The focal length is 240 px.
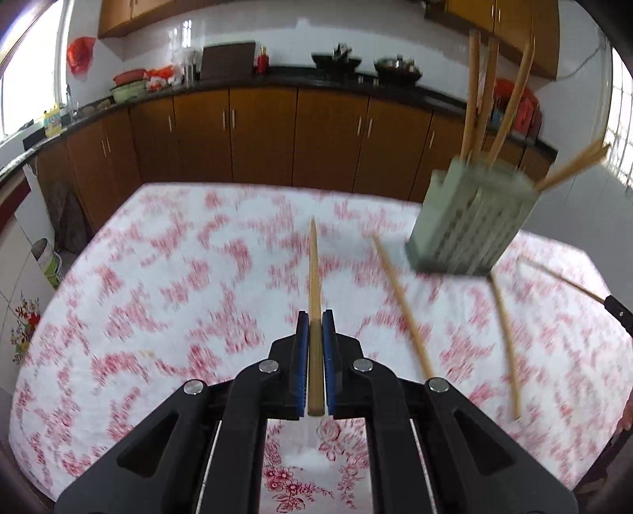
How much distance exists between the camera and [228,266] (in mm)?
249

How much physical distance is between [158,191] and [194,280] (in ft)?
0.78

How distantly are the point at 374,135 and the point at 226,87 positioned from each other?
33.68 inches

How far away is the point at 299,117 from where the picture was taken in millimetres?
1156

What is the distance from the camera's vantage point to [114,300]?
190 millimetres

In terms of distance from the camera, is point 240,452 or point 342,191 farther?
point 342,191

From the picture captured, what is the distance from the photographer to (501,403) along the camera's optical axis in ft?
0.49

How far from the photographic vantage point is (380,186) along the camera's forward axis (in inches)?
56.15

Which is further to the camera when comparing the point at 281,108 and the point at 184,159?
the point at 184,159

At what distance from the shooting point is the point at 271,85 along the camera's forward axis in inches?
40.45

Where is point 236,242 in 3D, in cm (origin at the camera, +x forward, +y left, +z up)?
(27.7, 9.4, 1.7)

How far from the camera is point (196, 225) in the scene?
0.29 m

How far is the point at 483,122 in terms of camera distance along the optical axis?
13.5 cm

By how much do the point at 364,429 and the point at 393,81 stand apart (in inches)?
64.56

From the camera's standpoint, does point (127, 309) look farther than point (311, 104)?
No

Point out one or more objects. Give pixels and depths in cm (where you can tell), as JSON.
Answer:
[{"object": "wooden chopstick", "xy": [314, 273]}, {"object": "pale green slotted utensil holder", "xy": [470, 221], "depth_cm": 21.7}]

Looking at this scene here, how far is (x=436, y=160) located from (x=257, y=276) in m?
1.43

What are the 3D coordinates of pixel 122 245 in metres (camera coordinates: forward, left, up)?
(0.247, 0.255, 0.015)
